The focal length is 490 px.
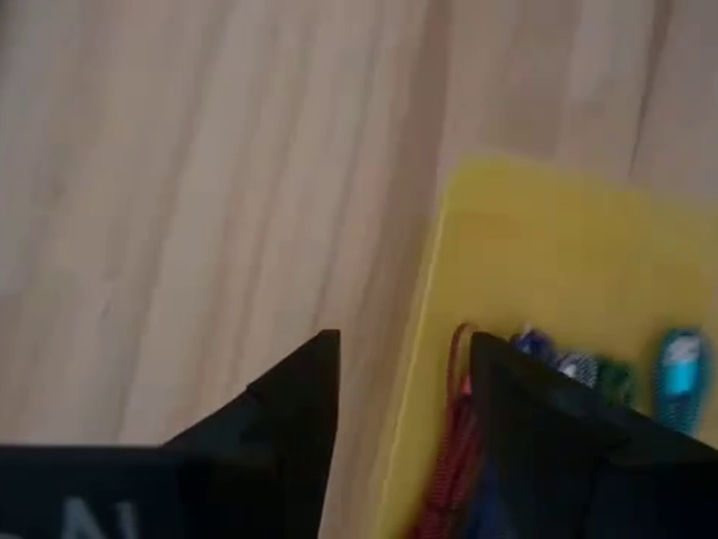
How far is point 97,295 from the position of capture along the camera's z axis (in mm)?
254

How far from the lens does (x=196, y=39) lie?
0.867 ft

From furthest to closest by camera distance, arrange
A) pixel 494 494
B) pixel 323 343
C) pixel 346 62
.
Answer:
pixel 346 62 > pixel 494 494 > pixel 323 343

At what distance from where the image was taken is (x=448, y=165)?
264 mm

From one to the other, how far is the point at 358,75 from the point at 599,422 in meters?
0.241

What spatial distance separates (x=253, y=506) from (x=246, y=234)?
22.1cm

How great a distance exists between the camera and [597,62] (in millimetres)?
271

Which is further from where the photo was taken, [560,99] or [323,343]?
[560,99]

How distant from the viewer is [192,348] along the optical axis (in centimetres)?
25.3

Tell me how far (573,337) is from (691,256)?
3.24 inches

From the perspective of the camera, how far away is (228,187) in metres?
0.260

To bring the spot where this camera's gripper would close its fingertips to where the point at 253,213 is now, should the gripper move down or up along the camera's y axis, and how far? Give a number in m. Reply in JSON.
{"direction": "up", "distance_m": 0.050}

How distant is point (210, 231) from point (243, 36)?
0.108 meters

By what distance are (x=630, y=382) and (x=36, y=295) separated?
317mm

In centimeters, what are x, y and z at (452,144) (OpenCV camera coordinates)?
(5.1, -6.8, 26.5)

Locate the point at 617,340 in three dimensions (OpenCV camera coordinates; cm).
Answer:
(14.1, 3.9, 26.0)

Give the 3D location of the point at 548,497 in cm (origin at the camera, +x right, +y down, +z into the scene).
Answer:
(2.9, 3.4, 7.2)

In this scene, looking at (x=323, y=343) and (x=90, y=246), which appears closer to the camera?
(x=323, y=343)

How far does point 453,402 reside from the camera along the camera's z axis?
0.832 feet

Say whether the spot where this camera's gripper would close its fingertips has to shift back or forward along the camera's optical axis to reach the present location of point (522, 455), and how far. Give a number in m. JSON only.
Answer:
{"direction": "back", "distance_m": 0.030}

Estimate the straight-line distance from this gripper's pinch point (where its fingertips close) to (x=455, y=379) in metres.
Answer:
0.157

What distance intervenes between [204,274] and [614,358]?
225 millimetres

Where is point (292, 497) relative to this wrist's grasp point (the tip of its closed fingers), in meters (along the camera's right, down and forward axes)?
(-0.021, 0.010, -0.046)

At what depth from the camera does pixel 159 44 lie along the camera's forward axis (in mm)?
264

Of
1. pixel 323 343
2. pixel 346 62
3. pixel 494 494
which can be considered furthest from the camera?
pixel 346 62

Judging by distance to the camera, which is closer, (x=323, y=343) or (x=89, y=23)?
(x=323, y=343)

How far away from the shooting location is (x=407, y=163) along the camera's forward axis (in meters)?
0.264
